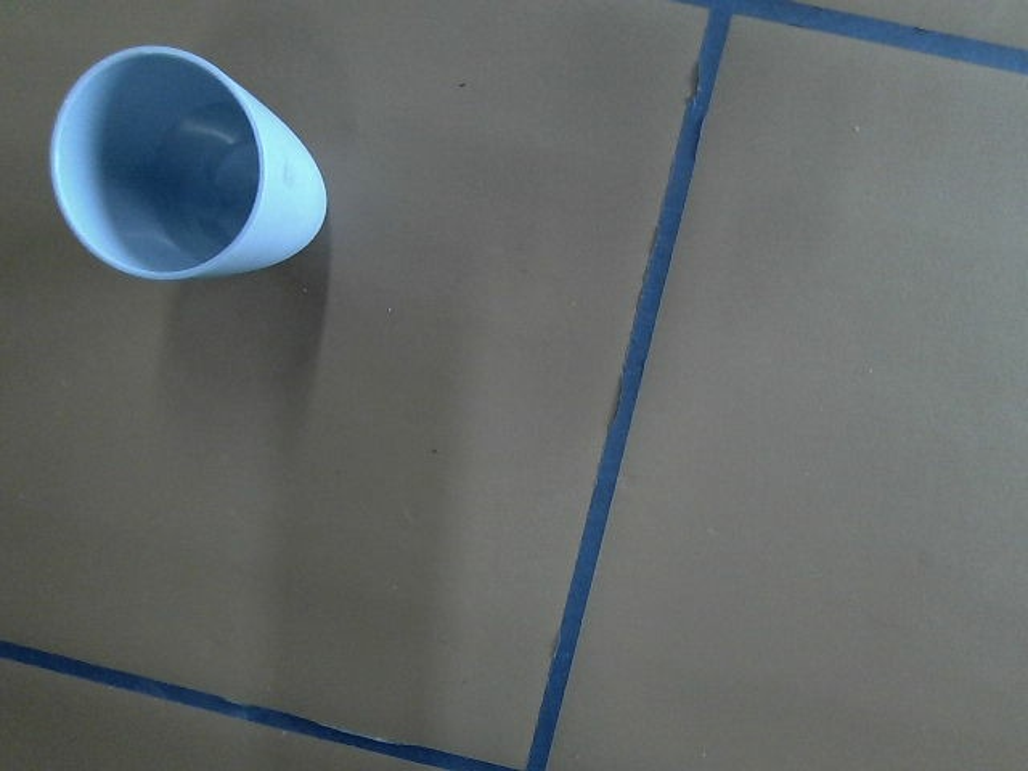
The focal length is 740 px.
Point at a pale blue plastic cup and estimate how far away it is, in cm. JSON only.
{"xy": [180, 177], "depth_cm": 33.3}
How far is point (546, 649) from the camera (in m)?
0.380
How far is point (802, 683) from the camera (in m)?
0.373
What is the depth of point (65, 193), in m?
0.264
